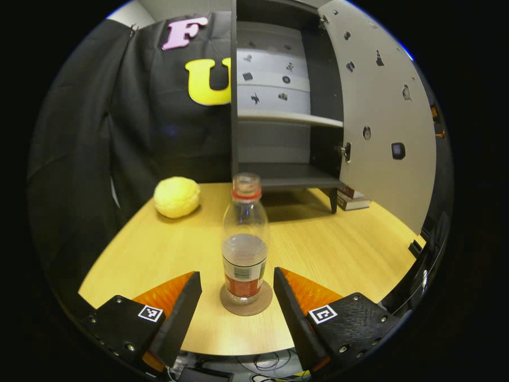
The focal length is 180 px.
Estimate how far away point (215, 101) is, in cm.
73.5
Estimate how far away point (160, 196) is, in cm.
47.8
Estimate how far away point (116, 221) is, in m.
0.91
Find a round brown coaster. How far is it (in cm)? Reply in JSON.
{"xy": [250, 309], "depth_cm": 23.3}
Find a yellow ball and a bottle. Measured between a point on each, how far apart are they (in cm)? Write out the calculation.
Yellow ball: at (177, 189), depth ≈ 50.6 cm
Bottle: at (245, 230), depth ≈ 17.9 cm
Gap across the image ≈ 19.1 cm
Depth gap = 50.6 - 17.9 = 32.7 cm
Total distance = √(gap across the image² + depth gap²) = √(19.1² + 32.7²) = 37.9 cm
